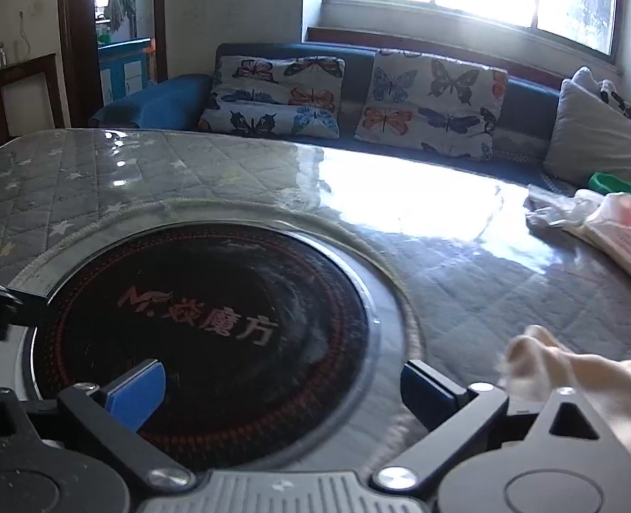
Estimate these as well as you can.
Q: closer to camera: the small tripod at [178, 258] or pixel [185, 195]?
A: No small tripod in this image
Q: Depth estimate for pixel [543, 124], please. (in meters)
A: 1.507 m
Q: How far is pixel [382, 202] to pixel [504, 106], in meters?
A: 1.517 m
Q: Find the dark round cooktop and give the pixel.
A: [204, 322]
